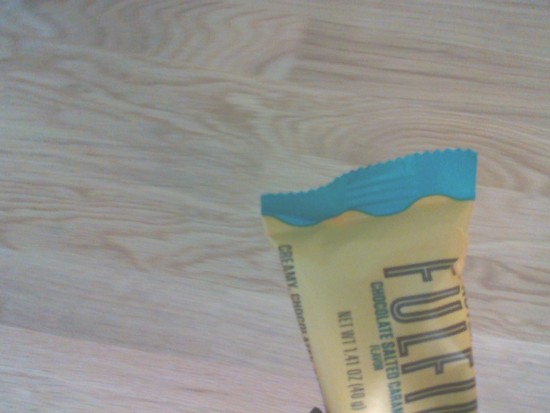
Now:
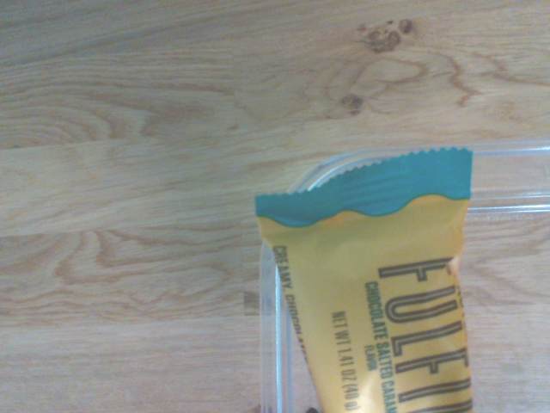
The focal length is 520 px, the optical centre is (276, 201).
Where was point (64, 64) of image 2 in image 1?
[488, 120]
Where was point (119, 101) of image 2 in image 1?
[527, 160]
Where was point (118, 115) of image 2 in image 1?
[524, 170]
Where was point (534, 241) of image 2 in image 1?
out of view
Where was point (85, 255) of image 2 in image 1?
[474, 272]
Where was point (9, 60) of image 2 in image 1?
[440, 105]
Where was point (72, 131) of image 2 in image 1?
[483, 173]
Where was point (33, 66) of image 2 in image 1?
[461, 115]
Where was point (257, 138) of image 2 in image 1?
out of view
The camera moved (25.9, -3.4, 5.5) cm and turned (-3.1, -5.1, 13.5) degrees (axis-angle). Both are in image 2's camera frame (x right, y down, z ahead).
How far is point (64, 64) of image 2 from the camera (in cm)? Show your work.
In image 1: (488, 120)
Lens distortion: small
Corrected for the turn = (488, 120) rotated by (3.1, 5.1, -13.5) degrees = (517, 32)
Shift in x = 517 - 64 = 453 px
Pixels from centre = 517 - 276 = 241 px
Depth = (focal length · move right - pixels from centre · move ahead) / shift = (520 · 25.9 - 241 · 5.5) / 453 = (13468 - 1325.5) / 453 = 12142.5 / 453 = 26.8 cm
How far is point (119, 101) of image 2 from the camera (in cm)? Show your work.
In image 1: (527, 160)
Lens distortion: small
Corrected for the turn = (527, 160) rotated by (3.1, 5.1, -13.5) degrees = (568, 63)
Shift in x = 568 - 119 = 449 px
Pixels from centre = 568 - 276 = 292 px
Depth = (focal length · move right - pixels from centre · move ahead) / shift = (520 · 25.9 - 292 · 5.5) / 449 = (13468 - 1606) / 449 = 11862 / 449 = 26.4 cm
